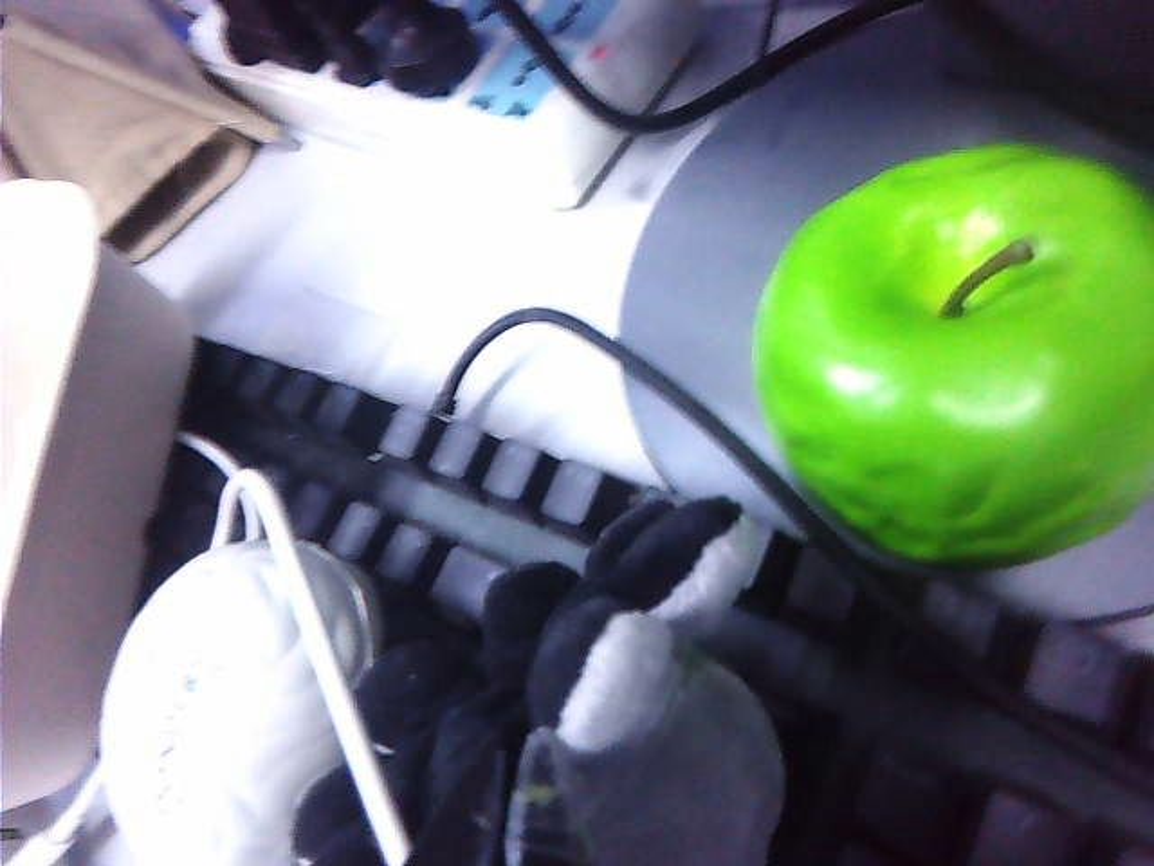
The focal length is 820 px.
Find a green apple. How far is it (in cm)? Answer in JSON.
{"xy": [956, 325], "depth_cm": 13.7}
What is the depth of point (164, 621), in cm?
17.1
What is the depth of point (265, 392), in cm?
25.4
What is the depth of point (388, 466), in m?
0.237
